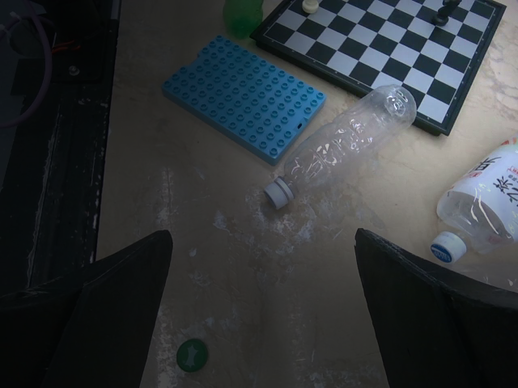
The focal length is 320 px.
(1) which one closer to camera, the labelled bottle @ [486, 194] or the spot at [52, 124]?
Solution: The labelled bottle @ [486, 194].
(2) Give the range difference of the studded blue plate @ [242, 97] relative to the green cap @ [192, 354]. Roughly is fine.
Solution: Roughly 12 cm.
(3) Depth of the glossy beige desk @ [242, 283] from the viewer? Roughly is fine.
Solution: Roughly 35 cm.
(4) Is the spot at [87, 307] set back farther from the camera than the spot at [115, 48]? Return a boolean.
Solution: False
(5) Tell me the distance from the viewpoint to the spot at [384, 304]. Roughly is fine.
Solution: Roughly 11 cm.
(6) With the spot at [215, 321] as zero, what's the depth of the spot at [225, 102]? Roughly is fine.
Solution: Roughly 9 cm.
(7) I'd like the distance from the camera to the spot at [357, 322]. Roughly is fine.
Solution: Roughly 34 cm.
